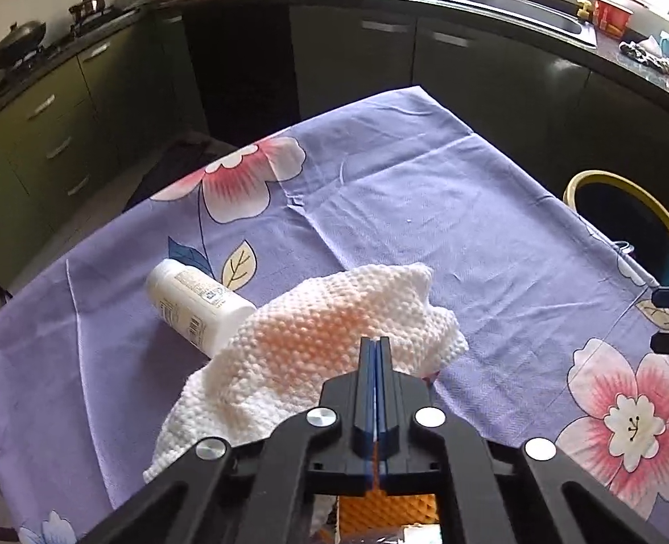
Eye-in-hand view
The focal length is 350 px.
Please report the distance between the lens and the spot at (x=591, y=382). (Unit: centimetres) ~20.1 centimetres
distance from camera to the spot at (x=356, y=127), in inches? ~14.4 inches
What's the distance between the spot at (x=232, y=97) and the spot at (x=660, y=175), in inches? ~56.8 inches
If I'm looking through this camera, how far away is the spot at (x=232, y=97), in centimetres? ~124.5 centimetres
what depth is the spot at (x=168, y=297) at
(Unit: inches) ~8.8 inches
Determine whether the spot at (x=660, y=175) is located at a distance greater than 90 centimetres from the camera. no
